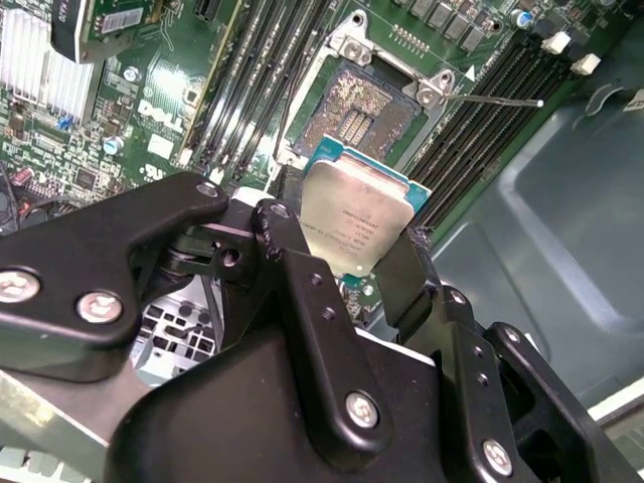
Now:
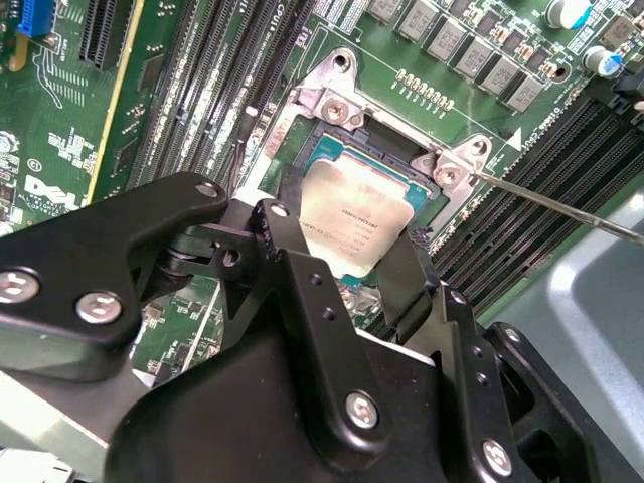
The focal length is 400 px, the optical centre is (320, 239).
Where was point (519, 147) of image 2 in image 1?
[473, 78]
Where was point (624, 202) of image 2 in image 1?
[545, 121]
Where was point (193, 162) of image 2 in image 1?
[257, 89]
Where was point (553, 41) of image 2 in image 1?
[490, 6]
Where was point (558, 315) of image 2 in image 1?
[504, 200]
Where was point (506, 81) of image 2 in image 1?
[461, 30]
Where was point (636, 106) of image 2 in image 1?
[541, 45]
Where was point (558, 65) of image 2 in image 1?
[495, 22]
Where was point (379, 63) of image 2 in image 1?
[381, 20]
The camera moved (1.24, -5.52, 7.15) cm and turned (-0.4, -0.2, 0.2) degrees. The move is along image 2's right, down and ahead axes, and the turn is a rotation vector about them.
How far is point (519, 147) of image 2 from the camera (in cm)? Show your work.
In image 1: (473, 78)
Lens distortion: small
With the camera's turn undone = (473, 78) rotated by (0.4, 0.2, -0.2) degrees = (474, 74)
Disparity in y = 74 - 147 = -73 px
Pixels from centre = 74 - 239 = -165 px
Depth = (focal length × move down - pixels from centre × move ahead) / disparity = (400 × (-5.52) - (-165) × 7.15) / (-73) = (-2208 - (-1179.75)) / (-73) = -1028.25 / (-73) = 14.1 cm
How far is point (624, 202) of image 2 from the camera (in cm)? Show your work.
In image 1: (545, 121)
Lens distortion: small
With the camera's turn undone = (545, 121) rotated by (0.4, 0.2, -0.2) degrees = (547, 117)
Disparity in y = 117 - 202 = -85 px
Pixels from centre = 117 - 239 = -122 px
Depth = (focal length × move down - pixels from centre × move ahead) / disparity = (400 × (-5.52) - (-122) × 7.15) / (-85) = (-2208 - (-872.3)) / (-85) = -1335.7 / (-85) = 15.7 cm
